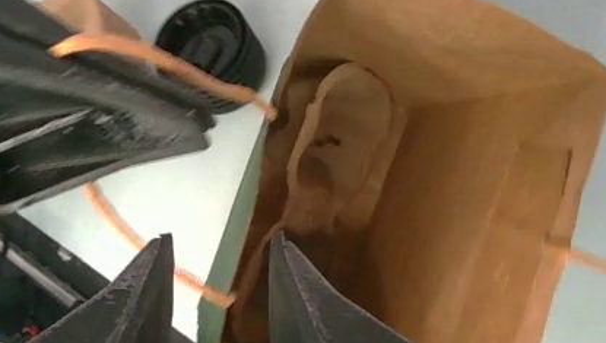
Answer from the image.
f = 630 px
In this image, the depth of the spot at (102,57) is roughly 18.1 centimetres.
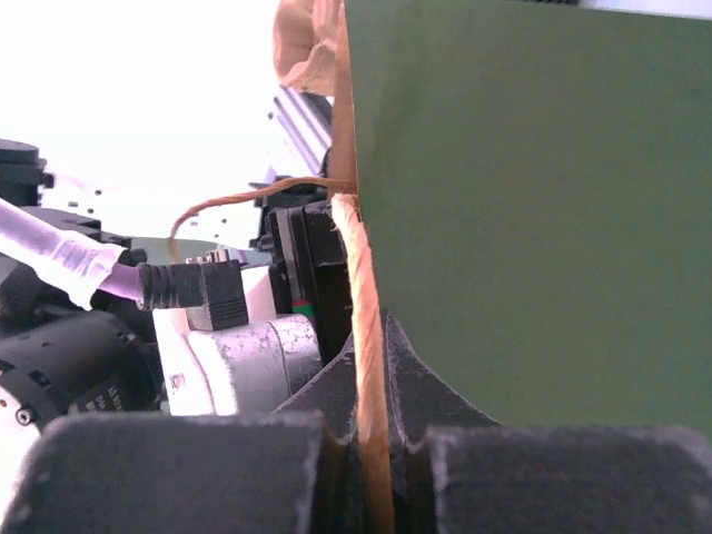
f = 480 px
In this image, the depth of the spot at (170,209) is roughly 52.4 centimetres.
